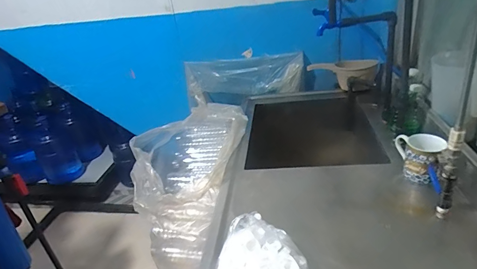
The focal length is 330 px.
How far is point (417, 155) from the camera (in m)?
0.812
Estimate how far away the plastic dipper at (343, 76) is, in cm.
142.4
